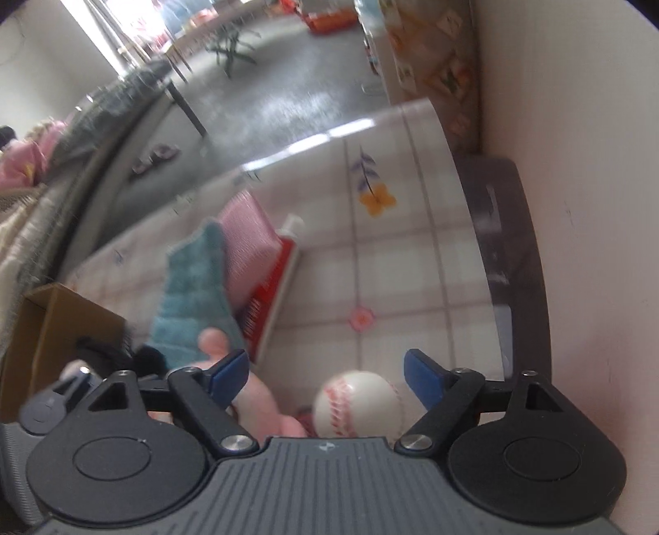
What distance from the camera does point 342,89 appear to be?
1.14 metres

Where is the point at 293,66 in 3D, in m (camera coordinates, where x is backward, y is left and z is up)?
(-1.435, 0.206, 1.218)

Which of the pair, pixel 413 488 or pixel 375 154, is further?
pixel 375 154

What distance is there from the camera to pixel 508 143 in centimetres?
50.9

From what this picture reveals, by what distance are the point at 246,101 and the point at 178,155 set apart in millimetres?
454

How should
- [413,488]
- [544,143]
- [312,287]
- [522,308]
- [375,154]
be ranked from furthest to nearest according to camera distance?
[544,143]
[375,154]
[312,287]
[522,308]
[413,488]

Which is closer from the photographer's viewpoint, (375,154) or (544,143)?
(375,154)

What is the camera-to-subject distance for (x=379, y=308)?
23.5 cm

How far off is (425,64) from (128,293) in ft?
2.27

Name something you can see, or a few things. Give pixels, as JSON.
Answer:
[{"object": "baseball", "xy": [357, 405]}]

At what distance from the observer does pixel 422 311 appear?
0.728 feet

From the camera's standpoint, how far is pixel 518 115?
41.7 centimetres

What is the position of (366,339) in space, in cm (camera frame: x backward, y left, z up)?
(-22.8, -2.8, -4.4)

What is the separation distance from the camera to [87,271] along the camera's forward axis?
461 millimetres

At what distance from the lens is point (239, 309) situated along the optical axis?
256 millimetres

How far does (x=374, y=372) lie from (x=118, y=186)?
1123 millimetres

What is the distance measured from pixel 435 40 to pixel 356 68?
3.009 ft

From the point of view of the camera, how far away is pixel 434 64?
502 mm
